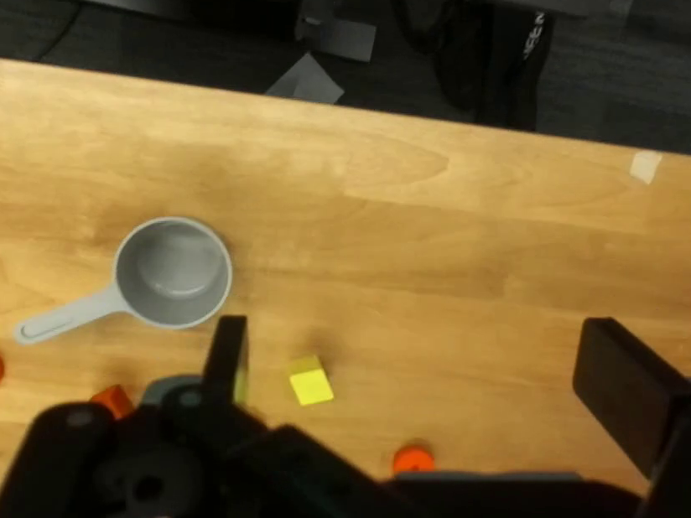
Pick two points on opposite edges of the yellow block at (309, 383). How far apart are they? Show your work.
Real span ≈ 4.0 cm
Edge pixels: (299, 358), (318, 403)
Apparent span = √((318 − 299)² + (403 − 358)²) = 49 px
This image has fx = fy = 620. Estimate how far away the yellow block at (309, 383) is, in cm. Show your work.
Depth = focal length × real span / apparent span = 620 × 4.0 / 49 = 50.6 cm
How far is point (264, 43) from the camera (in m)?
1.150
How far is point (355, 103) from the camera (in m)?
1.202
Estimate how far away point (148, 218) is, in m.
0.499
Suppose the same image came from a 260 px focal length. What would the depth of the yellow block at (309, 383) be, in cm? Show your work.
Depth = focal length × real span / apparent span = 260 × 4.0 / 49 = 21.2 cm
